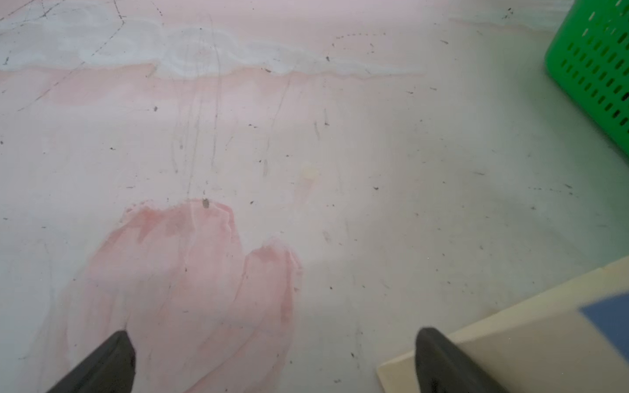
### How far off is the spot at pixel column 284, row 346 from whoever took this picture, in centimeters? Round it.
14cm.

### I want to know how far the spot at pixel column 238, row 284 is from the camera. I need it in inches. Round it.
6in.

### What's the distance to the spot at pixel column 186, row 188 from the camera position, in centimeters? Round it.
17cm.

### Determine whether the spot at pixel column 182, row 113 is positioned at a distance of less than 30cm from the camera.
Yes.

